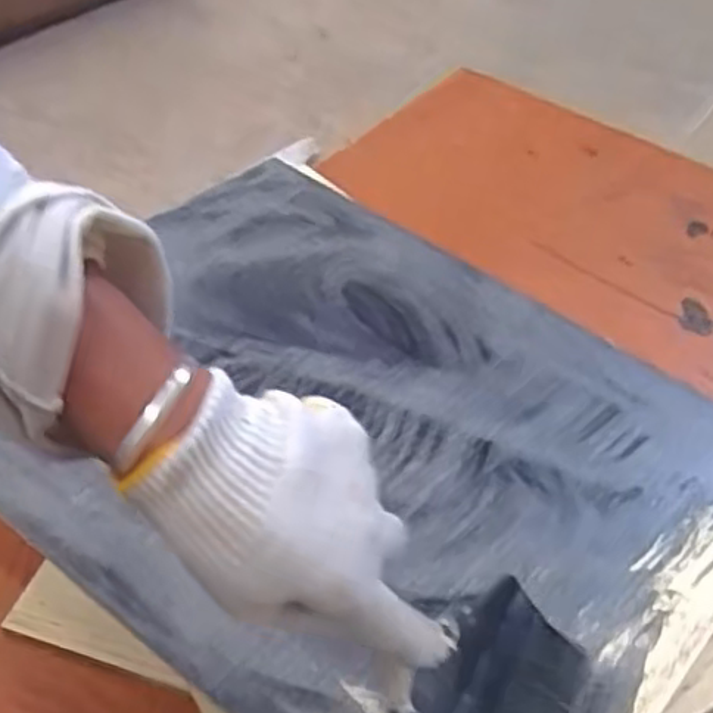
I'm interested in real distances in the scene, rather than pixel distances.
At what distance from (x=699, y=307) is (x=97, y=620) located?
2.069 ft

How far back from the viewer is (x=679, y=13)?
5.243ft

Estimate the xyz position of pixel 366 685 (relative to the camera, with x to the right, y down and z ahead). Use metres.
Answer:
(0.005, 0.191, 0.482)

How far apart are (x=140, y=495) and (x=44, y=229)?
0.111 metres

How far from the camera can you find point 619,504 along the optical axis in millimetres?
608

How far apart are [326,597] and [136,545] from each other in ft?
0.669

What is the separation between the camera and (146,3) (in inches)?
58.45

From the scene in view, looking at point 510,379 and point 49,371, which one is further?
point 510,379

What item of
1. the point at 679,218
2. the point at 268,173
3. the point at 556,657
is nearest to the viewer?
the point at 556,657

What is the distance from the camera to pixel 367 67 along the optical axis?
1394mm

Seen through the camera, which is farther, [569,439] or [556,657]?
[569,439]

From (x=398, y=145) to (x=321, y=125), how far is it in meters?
0.271

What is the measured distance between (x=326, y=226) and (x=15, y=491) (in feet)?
1.247

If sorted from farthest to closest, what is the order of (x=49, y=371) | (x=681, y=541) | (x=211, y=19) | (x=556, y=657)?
(x=211, y=19), (x=681, y=541), (x=556, y=657), (x=49, y=371)

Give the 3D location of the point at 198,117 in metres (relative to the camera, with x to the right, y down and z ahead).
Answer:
(-0.219, -0.318, 1.270)

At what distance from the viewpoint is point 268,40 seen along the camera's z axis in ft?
4.603

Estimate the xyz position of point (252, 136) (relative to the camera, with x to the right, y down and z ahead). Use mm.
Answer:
(-140, -285, 1233)

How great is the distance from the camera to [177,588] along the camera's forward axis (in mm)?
513

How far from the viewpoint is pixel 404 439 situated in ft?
2.071

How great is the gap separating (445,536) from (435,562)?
0.081ft

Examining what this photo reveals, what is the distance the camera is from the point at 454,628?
1.492 ft

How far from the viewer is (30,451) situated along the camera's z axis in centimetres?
58.2

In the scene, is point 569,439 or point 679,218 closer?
point 569,439
